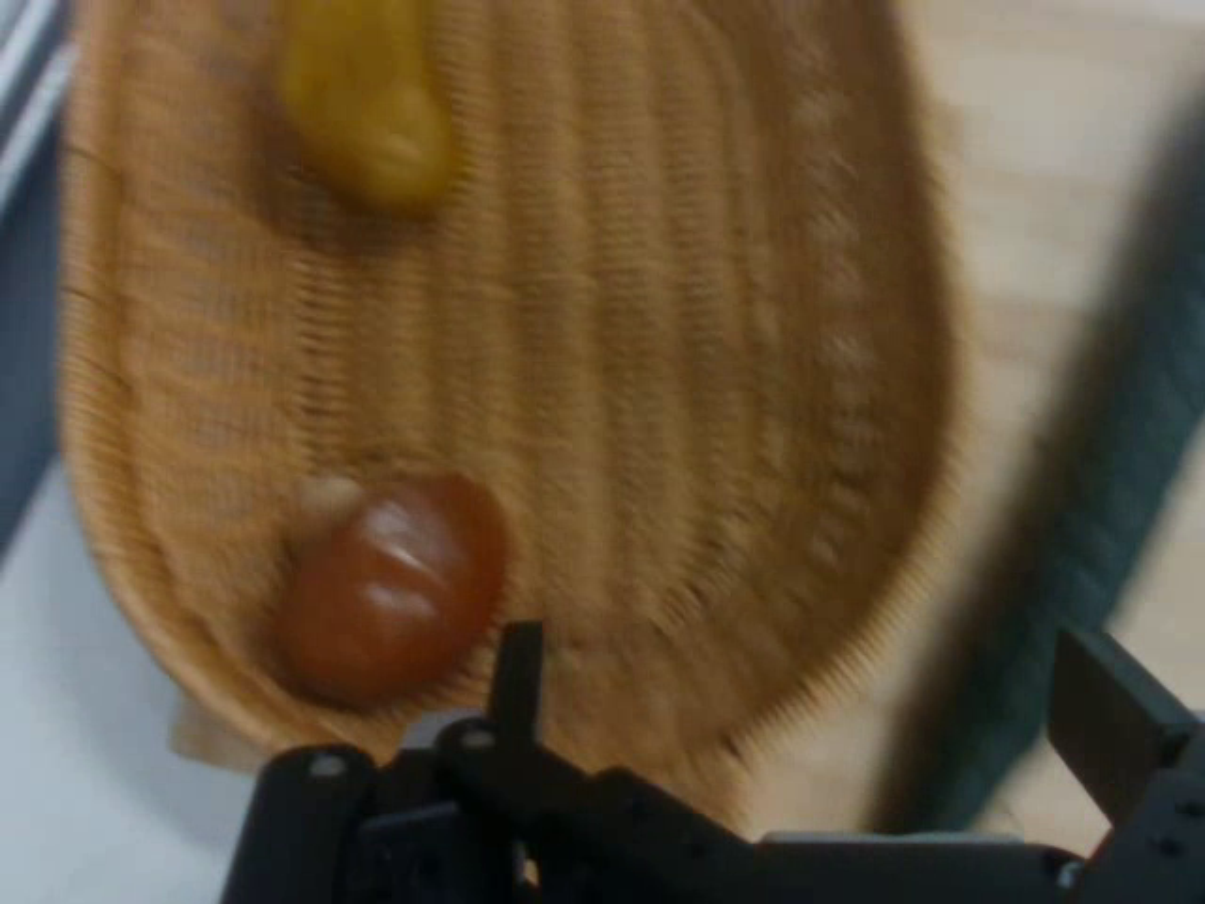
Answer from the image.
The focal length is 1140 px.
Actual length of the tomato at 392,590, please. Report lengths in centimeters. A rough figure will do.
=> 8 centimeters
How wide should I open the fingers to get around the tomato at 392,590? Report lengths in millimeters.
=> 59 millimeters
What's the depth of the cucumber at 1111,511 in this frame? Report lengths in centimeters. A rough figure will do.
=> 37 centimeters
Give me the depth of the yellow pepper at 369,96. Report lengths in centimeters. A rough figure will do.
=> 37 centimeters
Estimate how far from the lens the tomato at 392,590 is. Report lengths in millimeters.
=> 341 millimeters
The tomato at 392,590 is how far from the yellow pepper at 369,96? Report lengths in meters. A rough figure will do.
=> 0.16 meters
